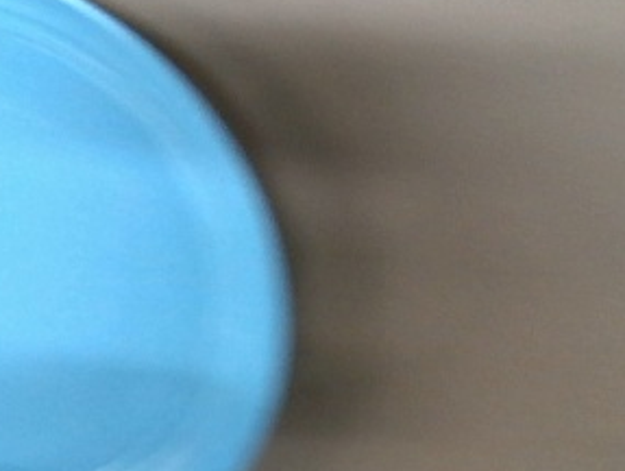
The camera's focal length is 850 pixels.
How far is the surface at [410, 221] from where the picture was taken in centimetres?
24.8
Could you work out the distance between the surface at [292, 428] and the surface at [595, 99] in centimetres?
13.2
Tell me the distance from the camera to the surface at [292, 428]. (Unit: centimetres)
27.1
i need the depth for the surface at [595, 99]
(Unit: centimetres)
23.7
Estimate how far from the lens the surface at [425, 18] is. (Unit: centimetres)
23.1
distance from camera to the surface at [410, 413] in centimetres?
26.9
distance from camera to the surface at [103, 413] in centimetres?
26.2
